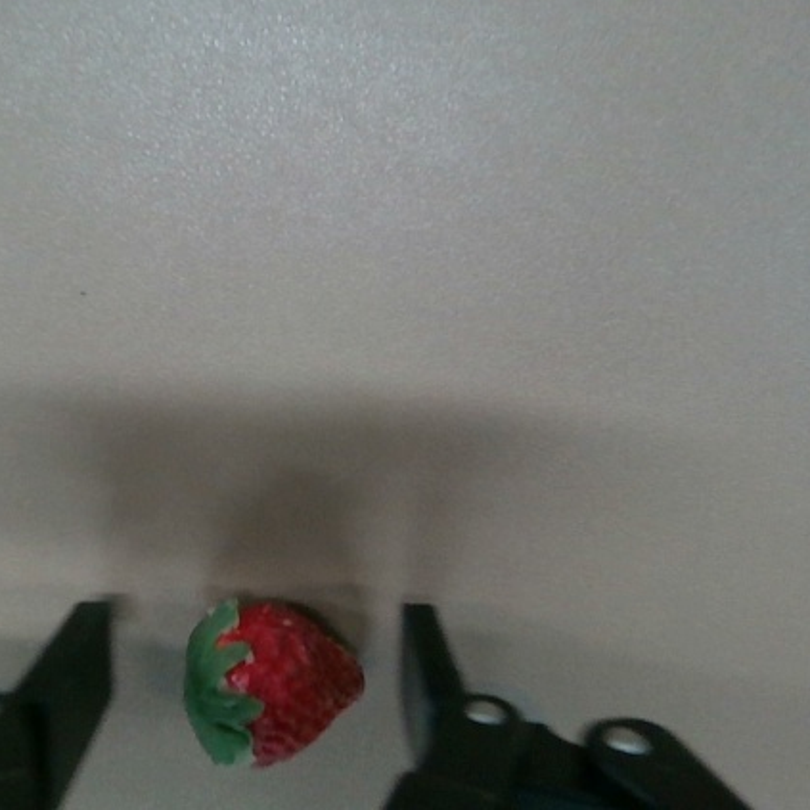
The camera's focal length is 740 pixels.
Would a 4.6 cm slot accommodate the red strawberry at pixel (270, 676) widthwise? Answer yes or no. Yes.
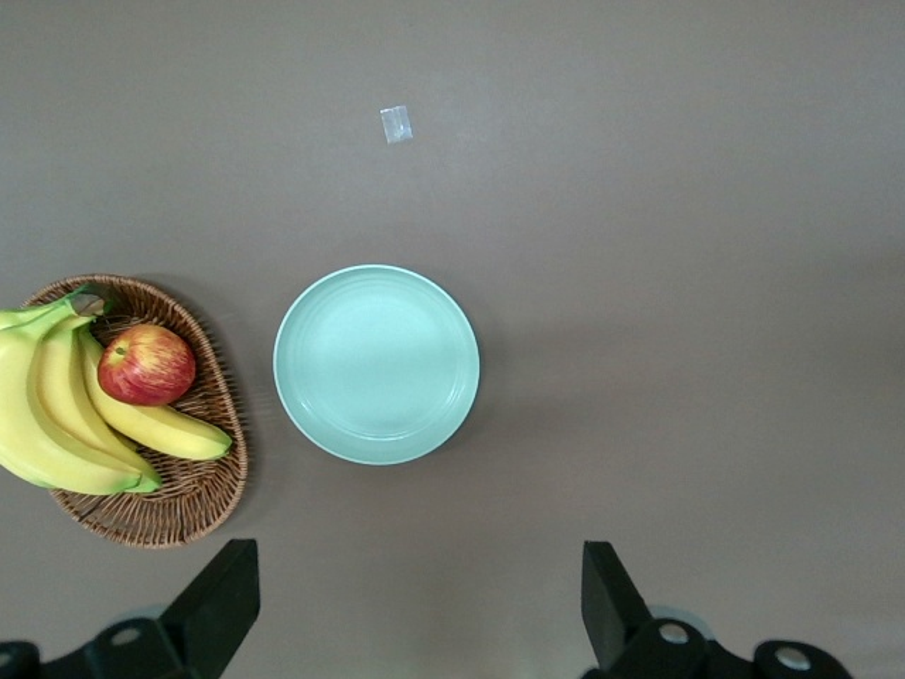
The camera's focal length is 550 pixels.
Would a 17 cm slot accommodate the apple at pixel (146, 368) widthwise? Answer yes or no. Yes.
